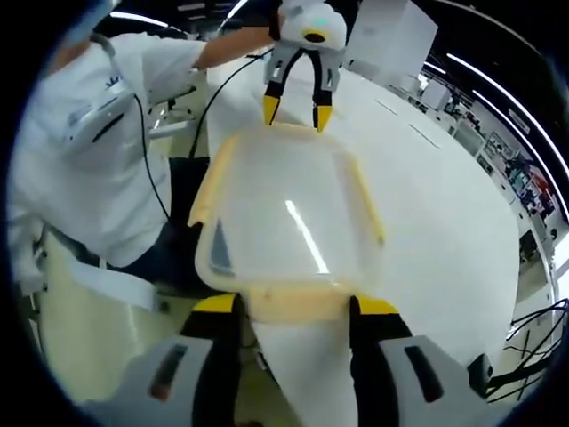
Question: How far away from the viewer does the translucent storage box located at (284, 223) sit? Answer in m.
Answer: About 0.154 m

Question: Give me the depth of the surface at (330, 89). Answer in m.
Answer: About 0.205 m

Question: When you look at this picture and think about how far things are from the camera, which would you say is nearer, the surface at (153, 122) or the surface at (437, 181)?
Answer: The surface at (437, 181)

